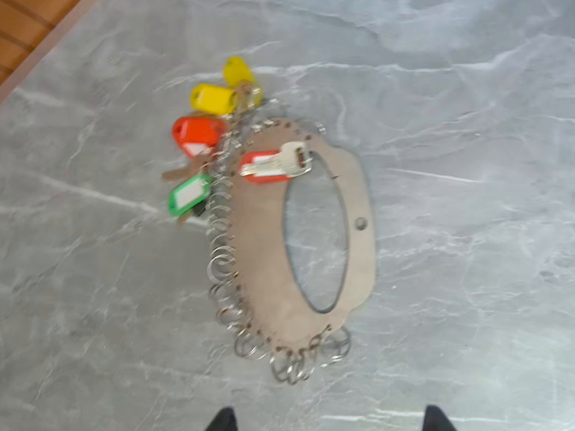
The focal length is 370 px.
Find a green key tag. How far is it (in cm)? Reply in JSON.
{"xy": [191, 192], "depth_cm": 31.3}
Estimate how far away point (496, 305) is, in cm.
24.2
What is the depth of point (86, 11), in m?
0.37
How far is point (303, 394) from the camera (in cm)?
27.3
